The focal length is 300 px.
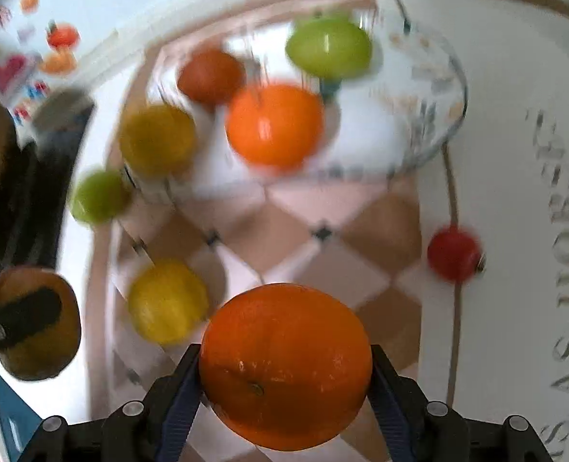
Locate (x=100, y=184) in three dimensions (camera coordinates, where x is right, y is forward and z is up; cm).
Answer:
(-16.4, 22.8, 4.7)

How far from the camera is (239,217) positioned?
0.689ft

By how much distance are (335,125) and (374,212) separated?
0.066m

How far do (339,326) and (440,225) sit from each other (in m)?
0.112

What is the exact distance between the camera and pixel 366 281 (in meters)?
0.168

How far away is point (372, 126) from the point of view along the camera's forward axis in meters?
0.182

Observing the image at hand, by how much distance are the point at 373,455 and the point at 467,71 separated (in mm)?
280

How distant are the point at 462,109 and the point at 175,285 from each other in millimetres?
201

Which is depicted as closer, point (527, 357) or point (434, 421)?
point (434, 421)

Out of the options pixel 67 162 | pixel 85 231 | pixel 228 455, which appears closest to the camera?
pixel 228 455

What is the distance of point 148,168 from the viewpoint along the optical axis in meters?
0.200

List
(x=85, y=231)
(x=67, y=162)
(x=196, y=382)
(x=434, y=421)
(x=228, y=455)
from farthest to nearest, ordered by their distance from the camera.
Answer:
(x=67, y=162), (x=85, y=231), (x=228, y=455), (x=196, y=382), (x=434, y=421)

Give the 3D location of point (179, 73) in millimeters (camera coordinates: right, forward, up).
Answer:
(-82, 202, 127)

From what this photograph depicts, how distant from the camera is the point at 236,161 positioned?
213mm

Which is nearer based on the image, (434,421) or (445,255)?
(434,421)

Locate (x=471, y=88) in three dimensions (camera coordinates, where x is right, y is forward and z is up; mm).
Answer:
(136, 171, 111)

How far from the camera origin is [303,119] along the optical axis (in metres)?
0.156

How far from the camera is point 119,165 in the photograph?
28.5 centimetres

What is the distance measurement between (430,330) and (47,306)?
0.201 metres

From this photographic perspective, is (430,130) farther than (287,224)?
No

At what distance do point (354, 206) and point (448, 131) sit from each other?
0.246 ft

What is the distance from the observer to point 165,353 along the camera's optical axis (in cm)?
20.7

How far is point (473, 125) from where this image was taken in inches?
6.50
